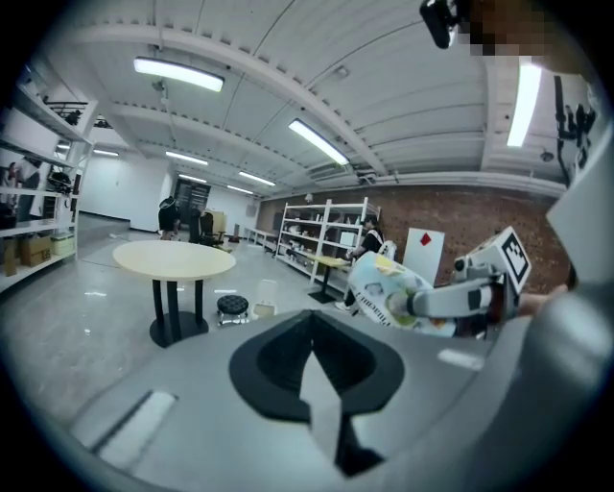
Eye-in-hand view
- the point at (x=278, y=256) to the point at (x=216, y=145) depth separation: 5.2 ft
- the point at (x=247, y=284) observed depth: 7.2 ft
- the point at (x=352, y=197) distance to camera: 10.7 ft
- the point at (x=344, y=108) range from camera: 4.7 ft
